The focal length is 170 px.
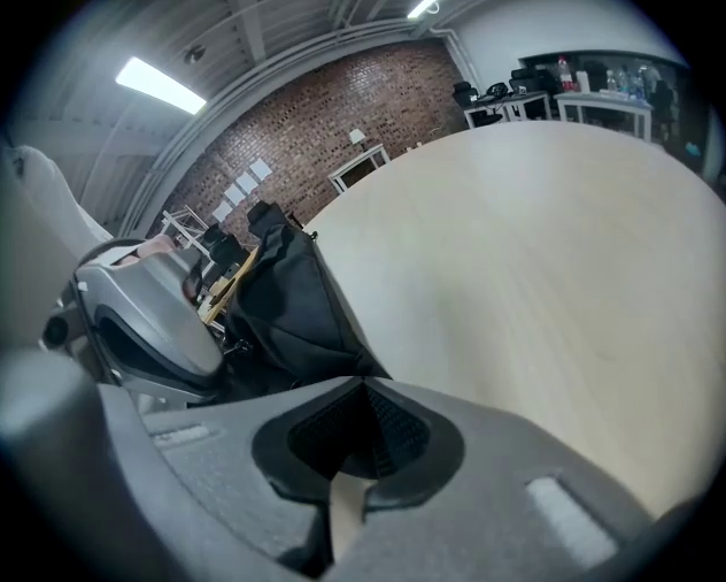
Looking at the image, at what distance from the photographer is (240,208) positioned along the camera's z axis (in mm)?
2223

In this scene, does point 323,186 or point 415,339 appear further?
point 323,186

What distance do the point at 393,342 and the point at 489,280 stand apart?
100 millimetres

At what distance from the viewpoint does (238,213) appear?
2.25 meters

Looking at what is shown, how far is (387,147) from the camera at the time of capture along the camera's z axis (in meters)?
2.42

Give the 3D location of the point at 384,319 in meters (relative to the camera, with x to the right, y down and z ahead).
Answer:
(0.020, 0.027, 0.163)

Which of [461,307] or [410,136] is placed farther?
[410,136]

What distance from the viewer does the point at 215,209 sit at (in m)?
2.07

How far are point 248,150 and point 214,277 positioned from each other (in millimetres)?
1898

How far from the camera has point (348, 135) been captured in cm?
215.0

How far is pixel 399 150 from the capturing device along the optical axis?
248.7 centimetres

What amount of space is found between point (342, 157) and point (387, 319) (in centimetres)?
306.7

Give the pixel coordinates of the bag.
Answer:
[288,306]

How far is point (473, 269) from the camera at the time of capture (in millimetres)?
143

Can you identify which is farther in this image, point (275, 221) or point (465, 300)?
point (275, 221)

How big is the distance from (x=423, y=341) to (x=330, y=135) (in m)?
3.15

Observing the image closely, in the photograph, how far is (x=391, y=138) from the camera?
2343 mm

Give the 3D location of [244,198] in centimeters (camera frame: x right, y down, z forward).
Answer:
(-183.2, -141.9, 216.9)
